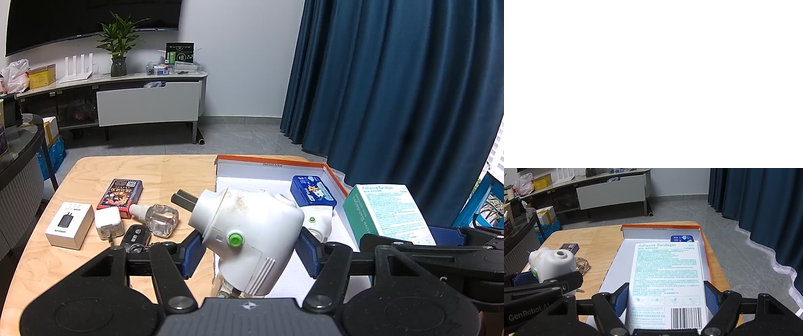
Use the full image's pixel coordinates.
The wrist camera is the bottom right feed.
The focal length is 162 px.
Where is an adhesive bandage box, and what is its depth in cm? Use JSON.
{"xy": [668, 285], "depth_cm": 13.2}
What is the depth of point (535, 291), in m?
0.082
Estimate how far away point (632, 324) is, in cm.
11.2
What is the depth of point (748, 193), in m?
1.148
